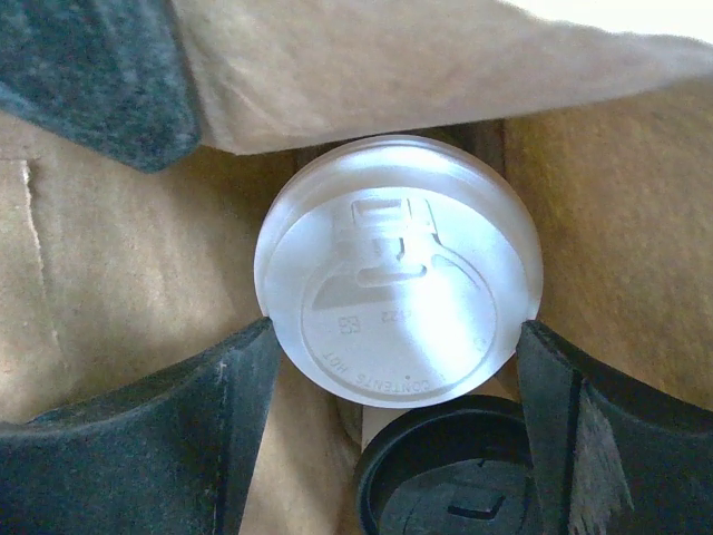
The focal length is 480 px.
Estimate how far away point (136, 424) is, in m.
0.07
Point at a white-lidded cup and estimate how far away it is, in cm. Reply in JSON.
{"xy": [394, 284], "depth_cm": 13.7}
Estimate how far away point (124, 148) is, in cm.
6.2
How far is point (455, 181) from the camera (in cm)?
12.3
